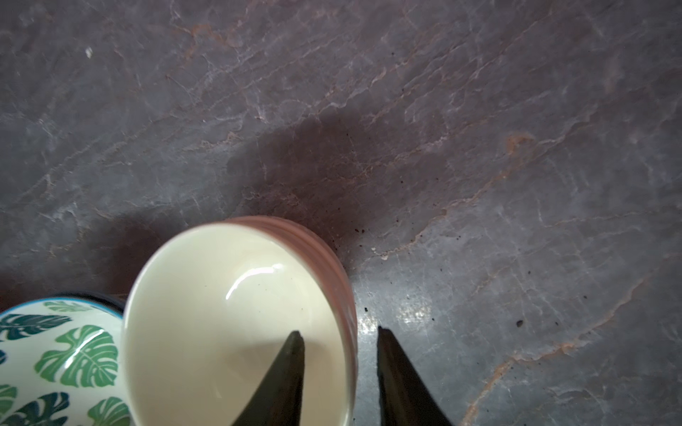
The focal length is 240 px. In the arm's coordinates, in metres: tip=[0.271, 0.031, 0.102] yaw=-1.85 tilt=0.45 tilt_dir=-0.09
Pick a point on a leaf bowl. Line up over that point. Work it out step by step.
Leaf bowl: at (55, 354)
Where the gripper would land: (348, 274)
Offset right in the picture ≈ -0.208 m
Offset up in the picture ≈ -0.051 m
Picture right, in the arm's axes = (cos(yaw), sin(yaw)) = (cos(-1.85), sin(-1.85)) = (-0.276, -0.961)
Picture up, in the arm's axes = (-sin(yaw), cos(yaw)) = (0.961, -0.276)
Move = offset right × picture right + offset up × picture up = -0.208 × (-0.276, -0.961) + (-0.051) × (0.961, -0.276) = (0.008, 0.214) m
Target = tip + move = (0.271, 0.031) + (0.008, 0.214) = (0.279, 0.245) m
Length of the move = √(0.008² + 0.214²) = 0.214 m
Lined up before the move (within 0.02 m)? 0.214 ≥ 0.02, so no
